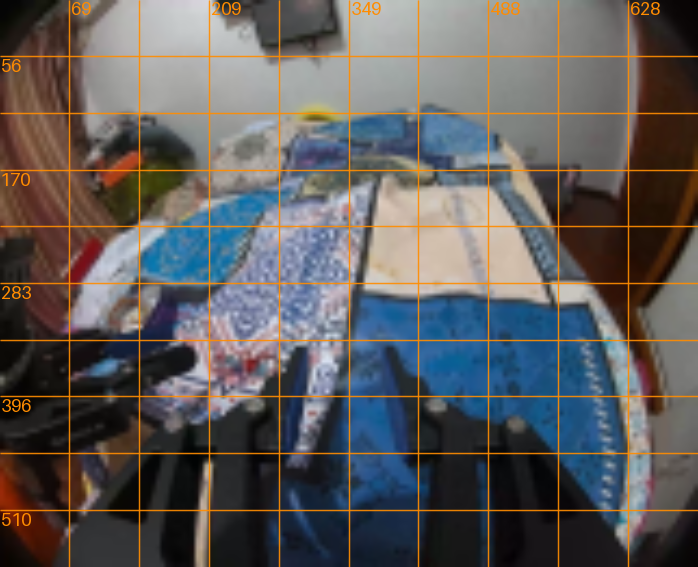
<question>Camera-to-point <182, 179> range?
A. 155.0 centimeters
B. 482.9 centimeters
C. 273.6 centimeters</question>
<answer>A</answer>
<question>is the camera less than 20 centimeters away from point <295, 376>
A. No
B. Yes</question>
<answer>B</answer>
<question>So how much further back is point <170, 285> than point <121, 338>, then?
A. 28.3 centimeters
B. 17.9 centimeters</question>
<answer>B</answer>
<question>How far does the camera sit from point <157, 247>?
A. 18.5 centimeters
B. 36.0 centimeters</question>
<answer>B</answer>
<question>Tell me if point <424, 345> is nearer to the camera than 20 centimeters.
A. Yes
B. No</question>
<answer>A</answer>
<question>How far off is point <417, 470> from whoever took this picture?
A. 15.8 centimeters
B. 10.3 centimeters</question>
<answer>B</answer>
